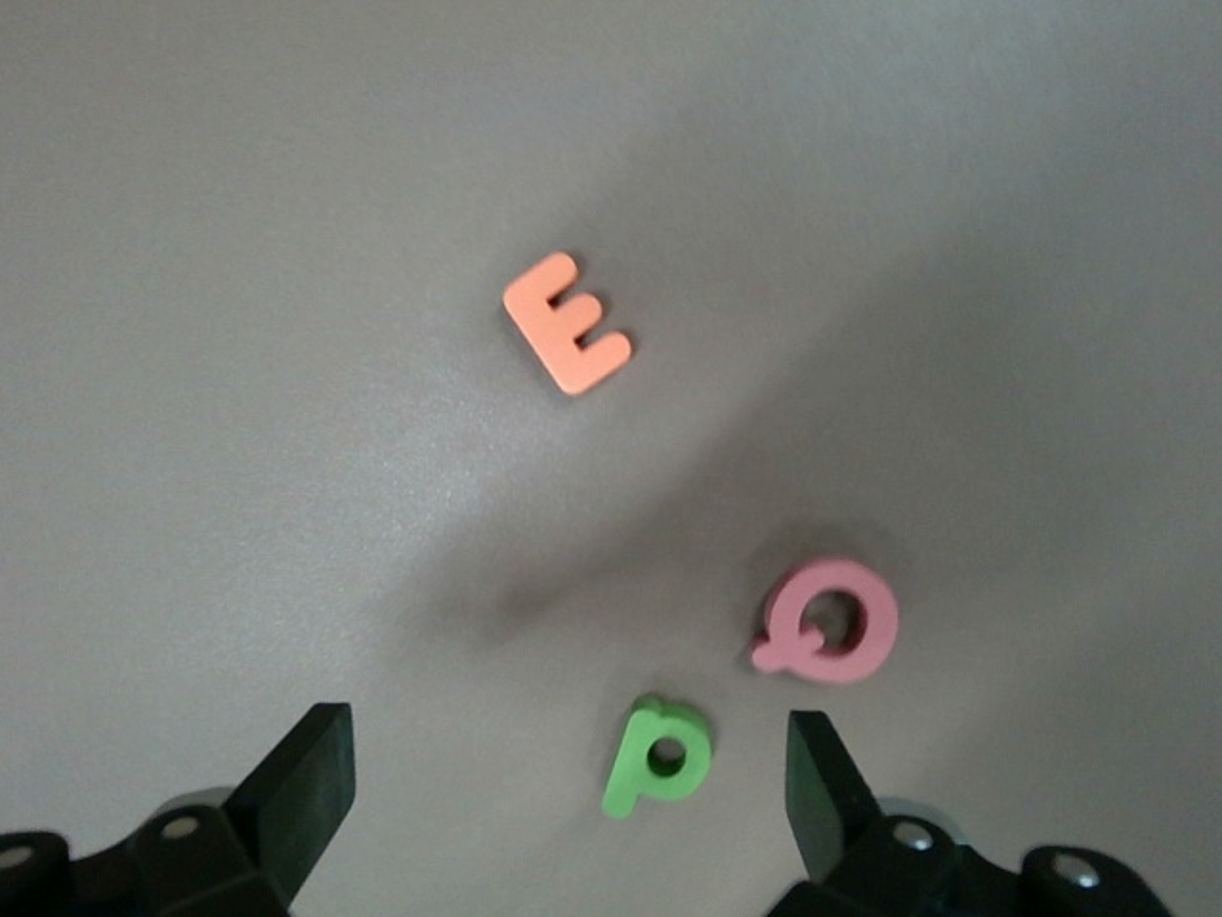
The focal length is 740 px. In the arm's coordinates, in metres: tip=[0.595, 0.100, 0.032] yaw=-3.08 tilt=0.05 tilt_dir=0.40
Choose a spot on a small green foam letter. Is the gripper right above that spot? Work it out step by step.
Small green foam letter: at (642, 772)
Going straight down, the gripper lands at: (585, 682)
Gap right in the picture ≈ 0.015 m
Gap up in the picture ≈ -0.023 m
Picture right, in the arm's axes = (cos(yaw), sin(yaw)) = (cos(-3.08), sin(-3.08)) = (-0.998, -0.062)
Picture up, in the arm's axes = (-sin(yaw), cos(yaw)) = (0.062, -0.998)
Move = gap right × picture right + gap up × picture up = 0.015 × (-0.998, -0.062) + (-0.023) × (0.062, -0.998) = (-0.016, 0.022) m
Target = tip + move = (0.595, 0.100) + (-0.016, 0.022) = (0.579, 0.122) m
Length of the move = √((-0.016)² + 0.022²) = 0.027 m
Lined up (within 0.02 m)? 0.027 ≥ 0.02, so no
